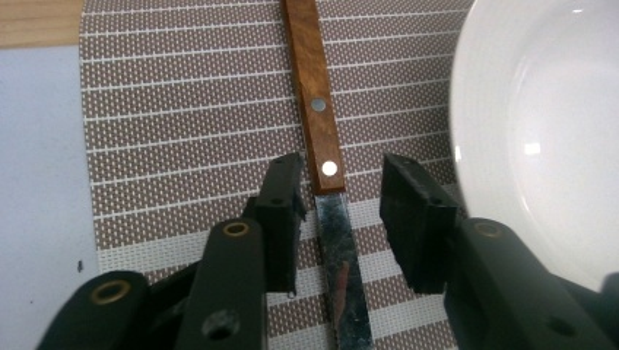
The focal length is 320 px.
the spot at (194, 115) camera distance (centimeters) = 13.6
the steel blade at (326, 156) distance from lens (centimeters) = 13.3
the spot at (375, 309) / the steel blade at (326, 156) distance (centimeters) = 6.8
